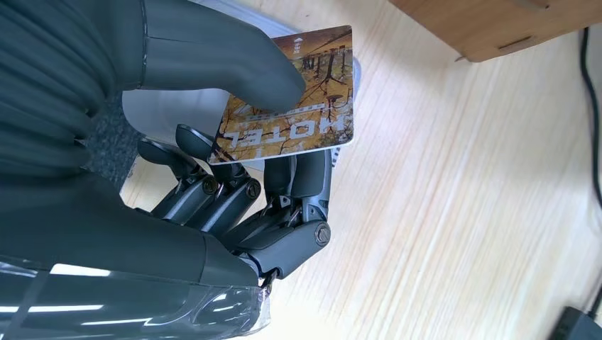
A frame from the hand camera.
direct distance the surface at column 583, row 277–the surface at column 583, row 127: 16 centimetres
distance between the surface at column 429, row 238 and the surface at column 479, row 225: 5 centimetres
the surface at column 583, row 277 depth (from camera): 31 centimetres
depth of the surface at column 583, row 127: 30 centimetres
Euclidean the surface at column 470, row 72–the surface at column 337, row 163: 15 centimetres
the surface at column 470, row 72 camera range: 26 centimetres
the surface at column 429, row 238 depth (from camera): 26 centimetres
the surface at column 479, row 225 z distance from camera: 27 centimetres
